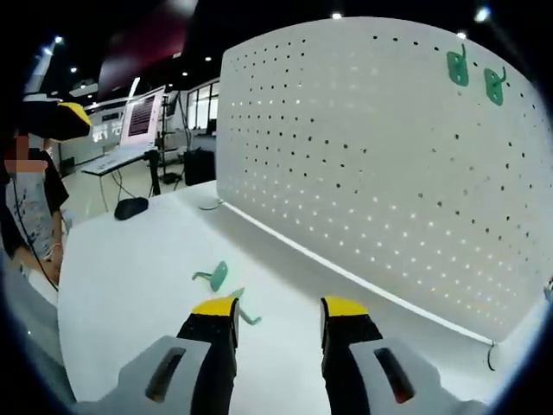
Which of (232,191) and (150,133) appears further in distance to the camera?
(150,133)

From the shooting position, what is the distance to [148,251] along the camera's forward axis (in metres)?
0.248

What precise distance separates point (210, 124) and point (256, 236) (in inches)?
108.16

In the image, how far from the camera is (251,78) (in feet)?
0.831

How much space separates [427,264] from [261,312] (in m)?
0.211

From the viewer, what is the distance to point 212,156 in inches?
90.36

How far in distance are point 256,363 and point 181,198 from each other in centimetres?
43.2

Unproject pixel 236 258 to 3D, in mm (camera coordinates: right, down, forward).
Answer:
(-66, 69, 269)

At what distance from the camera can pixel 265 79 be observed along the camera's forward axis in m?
0.236

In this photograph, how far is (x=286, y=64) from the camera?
20.3cm

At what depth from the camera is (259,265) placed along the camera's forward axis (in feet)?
0.857

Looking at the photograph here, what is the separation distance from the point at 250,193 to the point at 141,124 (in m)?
0.611

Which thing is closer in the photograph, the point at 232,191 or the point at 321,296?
the point at 321,296

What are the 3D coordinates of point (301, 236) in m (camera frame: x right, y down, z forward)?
(0.035, 0.036, 0.292)

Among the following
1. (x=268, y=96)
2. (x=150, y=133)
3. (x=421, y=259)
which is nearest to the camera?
(x=421, y=259)

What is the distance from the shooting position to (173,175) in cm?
278.8

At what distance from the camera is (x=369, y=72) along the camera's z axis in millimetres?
142
